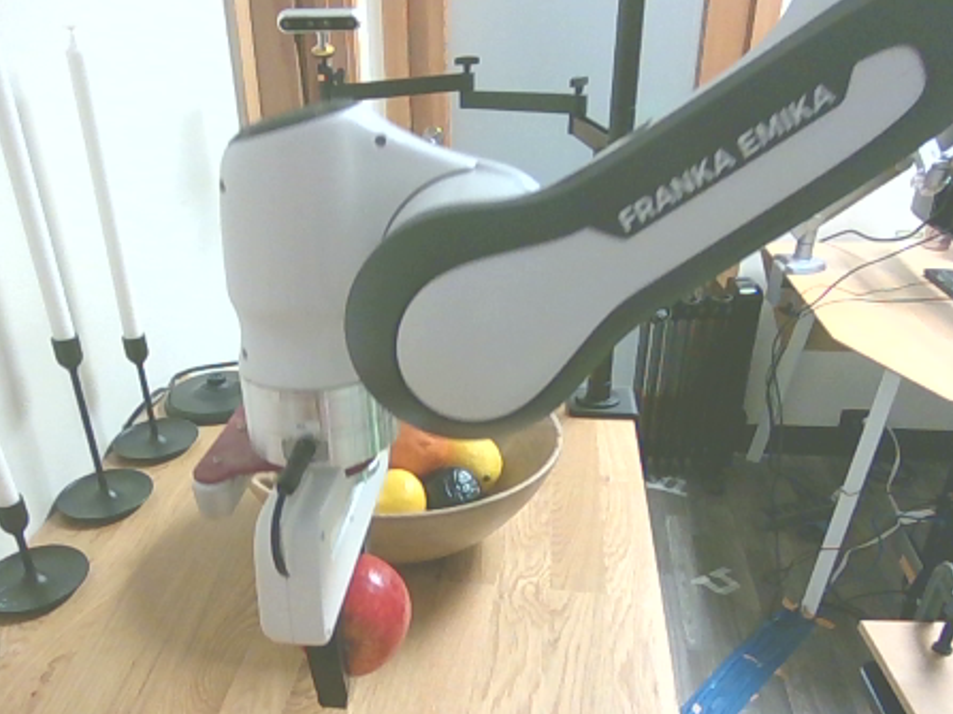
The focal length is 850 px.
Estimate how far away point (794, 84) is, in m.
0.292
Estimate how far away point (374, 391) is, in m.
0.362
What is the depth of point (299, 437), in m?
0.450
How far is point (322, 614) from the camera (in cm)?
43.6
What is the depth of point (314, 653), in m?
0.522
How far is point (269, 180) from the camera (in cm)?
39.2
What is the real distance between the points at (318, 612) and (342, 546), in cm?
5.0
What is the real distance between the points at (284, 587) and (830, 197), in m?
0.290
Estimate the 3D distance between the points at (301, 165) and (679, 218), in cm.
17.0
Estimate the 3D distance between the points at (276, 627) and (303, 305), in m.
0.166
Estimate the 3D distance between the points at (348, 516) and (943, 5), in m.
0.340
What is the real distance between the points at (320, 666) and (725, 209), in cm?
34.9
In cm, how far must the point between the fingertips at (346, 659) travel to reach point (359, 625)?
3.0
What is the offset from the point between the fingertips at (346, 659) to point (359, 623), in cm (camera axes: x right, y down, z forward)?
0.9, -2.1, 2.0
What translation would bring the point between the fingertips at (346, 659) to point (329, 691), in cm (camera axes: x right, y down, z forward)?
-1.1, 1.3, -3.3
